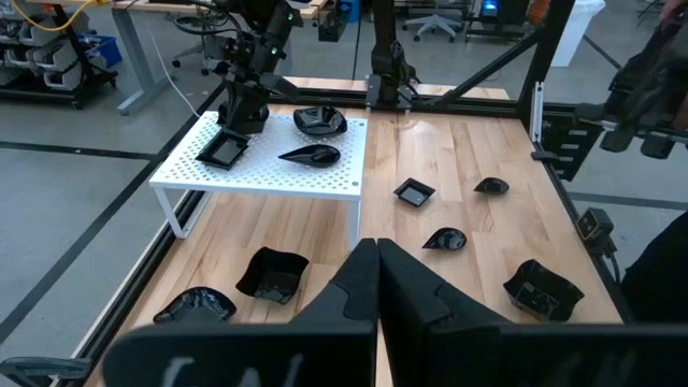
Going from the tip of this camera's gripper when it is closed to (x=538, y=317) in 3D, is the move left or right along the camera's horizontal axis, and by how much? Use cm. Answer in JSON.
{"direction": "right", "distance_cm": 26.3}

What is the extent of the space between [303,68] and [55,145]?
189.9cm

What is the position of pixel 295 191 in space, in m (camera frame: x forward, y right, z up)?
(0.503, -0.075, 0.007)

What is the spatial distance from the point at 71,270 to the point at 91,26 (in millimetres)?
2784

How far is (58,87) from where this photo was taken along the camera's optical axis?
2.562 metres

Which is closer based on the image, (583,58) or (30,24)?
(30,24)

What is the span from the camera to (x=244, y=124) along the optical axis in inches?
22.07

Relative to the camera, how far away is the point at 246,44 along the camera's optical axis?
48.9 cm

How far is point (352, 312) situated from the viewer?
0.062m

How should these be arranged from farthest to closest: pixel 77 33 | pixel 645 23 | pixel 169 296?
pixel 645 23
pixel 77 33
pixel 169 296

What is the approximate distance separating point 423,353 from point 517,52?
953 millimetres

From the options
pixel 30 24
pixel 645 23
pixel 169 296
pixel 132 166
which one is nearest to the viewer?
pixel 169 296

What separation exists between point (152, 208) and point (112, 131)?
3.136 ft

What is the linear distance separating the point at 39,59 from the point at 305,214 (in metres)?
2.939

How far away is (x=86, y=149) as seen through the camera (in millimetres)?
2208

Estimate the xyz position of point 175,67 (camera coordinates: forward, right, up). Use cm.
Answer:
(315.3, -156.2, 118.4)

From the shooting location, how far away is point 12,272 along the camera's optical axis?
4.976ft

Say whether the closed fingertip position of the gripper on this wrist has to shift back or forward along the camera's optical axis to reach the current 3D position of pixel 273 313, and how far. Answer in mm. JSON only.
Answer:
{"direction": "forward", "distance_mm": 393}

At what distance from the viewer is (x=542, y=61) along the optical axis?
32.89 inches

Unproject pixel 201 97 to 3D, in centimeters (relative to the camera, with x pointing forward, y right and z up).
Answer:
(274.5, -115.2, 78.9)

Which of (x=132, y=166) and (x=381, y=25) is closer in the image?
(x=381, y=25)

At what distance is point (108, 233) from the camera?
1691 mm

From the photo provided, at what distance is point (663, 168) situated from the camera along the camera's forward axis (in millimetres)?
2184

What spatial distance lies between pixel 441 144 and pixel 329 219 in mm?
361

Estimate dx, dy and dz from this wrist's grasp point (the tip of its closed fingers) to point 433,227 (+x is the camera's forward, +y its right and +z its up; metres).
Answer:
(0.527, 0.148, -0.037)

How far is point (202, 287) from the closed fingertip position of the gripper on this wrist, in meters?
0.468

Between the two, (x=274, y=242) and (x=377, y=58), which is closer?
(x=274, y=242)
